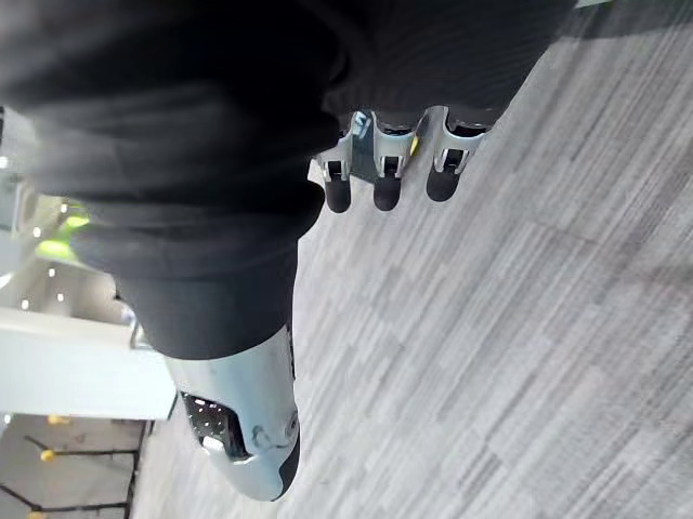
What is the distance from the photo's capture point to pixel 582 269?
0.600 meters

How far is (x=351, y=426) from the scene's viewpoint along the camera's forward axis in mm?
1061

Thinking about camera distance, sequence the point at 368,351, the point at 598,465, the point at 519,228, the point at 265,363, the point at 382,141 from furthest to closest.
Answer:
the point at 368,351 → the point at 519,228 → the point at 598,465 → the point at 382,141 → the point at 265,363

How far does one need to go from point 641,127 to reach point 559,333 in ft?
1.288

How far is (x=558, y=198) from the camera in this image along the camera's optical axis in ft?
2.192

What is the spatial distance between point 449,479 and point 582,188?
0.667 m

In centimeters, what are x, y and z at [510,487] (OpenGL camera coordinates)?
(32.8, -40.9, -61.6)

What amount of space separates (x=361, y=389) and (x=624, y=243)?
0.784m

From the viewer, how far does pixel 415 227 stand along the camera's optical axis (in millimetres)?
1026

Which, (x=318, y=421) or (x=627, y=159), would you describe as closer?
(x=627, y=159)

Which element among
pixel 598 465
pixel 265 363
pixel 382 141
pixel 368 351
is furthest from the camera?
pixel 368 351

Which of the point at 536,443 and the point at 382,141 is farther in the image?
the point at 536,443

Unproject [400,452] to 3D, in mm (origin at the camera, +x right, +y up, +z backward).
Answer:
(166, -478, -862)

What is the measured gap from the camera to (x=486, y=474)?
2.165ft

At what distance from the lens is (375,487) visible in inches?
35.76

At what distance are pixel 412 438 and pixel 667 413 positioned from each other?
0.526m

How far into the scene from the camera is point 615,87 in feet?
2.036

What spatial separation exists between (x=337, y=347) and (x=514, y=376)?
0.693 m

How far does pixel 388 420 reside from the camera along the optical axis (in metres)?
0.926

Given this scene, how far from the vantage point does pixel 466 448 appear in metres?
0.710

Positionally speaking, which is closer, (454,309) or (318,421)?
(454,309)

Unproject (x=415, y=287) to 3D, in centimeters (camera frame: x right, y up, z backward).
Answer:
(22.9, -4.6, -96.1)

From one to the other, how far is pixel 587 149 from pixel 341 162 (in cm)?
72.9
